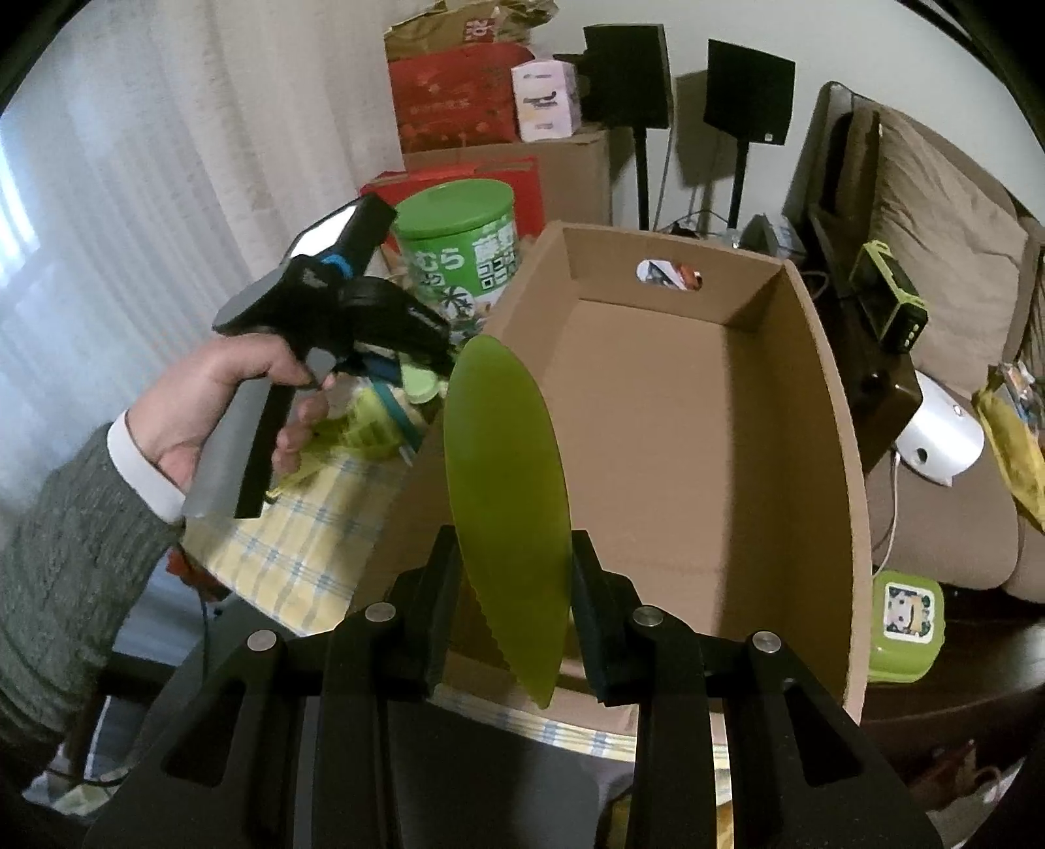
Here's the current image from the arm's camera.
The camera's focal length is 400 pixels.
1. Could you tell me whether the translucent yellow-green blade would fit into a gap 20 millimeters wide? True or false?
false
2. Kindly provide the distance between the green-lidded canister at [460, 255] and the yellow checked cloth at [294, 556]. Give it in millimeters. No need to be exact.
around 259 millimeters
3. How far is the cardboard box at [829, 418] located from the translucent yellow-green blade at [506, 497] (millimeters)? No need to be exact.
around 211 millimeters
